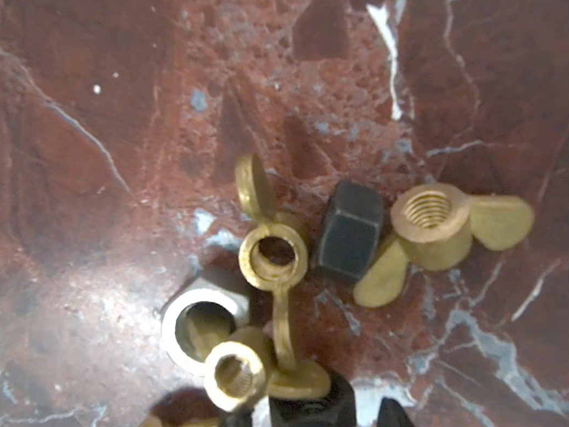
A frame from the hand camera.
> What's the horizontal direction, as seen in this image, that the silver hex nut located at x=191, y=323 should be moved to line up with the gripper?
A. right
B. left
A. right
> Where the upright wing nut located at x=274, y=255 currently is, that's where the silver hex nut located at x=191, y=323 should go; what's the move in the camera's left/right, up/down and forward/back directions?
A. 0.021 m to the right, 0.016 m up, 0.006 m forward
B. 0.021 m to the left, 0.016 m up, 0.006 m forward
A. 0.021 m to the right, 0.016 m up, 0.006 m forward
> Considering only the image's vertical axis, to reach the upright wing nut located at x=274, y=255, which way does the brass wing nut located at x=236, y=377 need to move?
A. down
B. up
B. up
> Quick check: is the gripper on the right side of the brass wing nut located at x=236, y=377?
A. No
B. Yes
B. Yes
